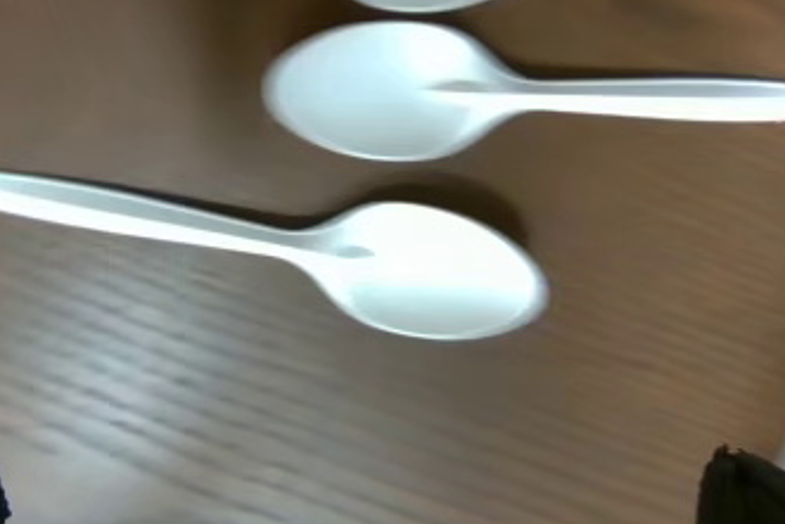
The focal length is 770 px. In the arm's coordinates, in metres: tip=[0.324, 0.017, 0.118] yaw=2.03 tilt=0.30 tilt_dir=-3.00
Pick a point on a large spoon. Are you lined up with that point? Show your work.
Large spoon: pixel (392, 91)
Where the gripper would land: (297, 263)
Offset right in the picture ≈ 0.026 m
Offset up in the picture ≈ 0.048 m
Picture right, in the arm's axes = (cos(yaw), sin(yaw)) = (cos(2.03), sin(2.03)) = (-0.443, 0.896)
Picture up, in the arm's axes = (-sin(yaw), cos(yaw)) = (-0.896, -0.443)
Move = offset right · picture right + offset up · picture up = 0.026 · (-0.443, 0.896) + 0.048 · (-0.896, -0.443) = (-0.055, 0.002) m
Target = tip + move = (0.324, 0.017) + (-0.055, 0.002) = (0.269, 0.019) m
Distance to move = √((-0.055)² + 0.002²) = 0.055 m
Lined up (within 0.02 m)? 0.055 ≥ 0.02, so no
